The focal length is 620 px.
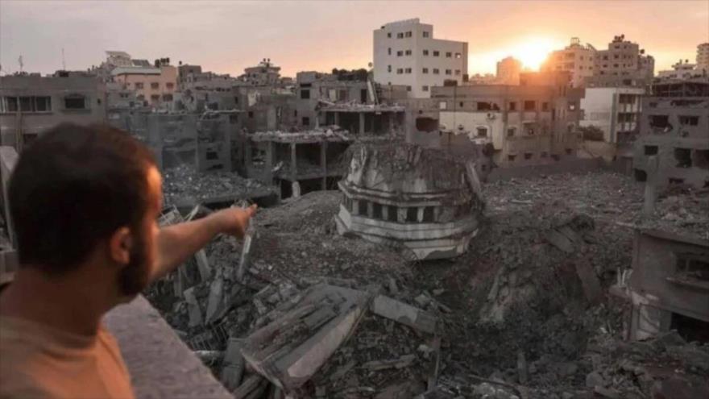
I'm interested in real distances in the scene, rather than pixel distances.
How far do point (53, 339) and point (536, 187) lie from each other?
35646 mm

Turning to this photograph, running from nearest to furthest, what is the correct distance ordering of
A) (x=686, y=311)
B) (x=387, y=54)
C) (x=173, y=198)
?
1. (x=686, y=311)
2. (x=173, y=198)
3. (x=387, y=54)

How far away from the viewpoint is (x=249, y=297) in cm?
1762

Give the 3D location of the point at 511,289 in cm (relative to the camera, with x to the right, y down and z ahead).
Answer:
(522, 301, 2055)

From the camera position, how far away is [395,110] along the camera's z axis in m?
40.8

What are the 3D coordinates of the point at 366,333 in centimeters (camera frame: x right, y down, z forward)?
(30, 326, 1503)

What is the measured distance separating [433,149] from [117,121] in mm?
20431

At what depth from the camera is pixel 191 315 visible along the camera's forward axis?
1727 centimetres

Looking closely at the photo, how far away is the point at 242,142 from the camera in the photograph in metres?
40.2

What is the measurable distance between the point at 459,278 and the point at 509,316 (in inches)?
90.8

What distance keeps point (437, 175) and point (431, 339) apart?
666 cm

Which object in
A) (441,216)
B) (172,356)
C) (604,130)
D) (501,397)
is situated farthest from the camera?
(604,130)

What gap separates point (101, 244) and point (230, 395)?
1.13m

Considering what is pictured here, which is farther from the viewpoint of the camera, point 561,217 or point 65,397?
point 561,217

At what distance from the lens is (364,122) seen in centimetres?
4075

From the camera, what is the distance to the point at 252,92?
4428cm

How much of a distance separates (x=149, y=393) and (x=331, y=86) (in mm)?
42609

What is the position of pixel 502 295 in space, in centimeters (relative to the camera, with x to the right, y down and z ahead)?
(492, 319, 2050)

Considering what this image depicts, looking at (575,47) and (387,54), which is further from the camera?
(575,47)

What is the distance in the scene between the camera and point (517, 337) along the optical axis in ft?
61.5

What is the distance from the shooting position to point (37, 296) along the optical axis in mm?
1366

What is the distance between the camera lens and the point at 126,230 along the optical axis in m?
1.37
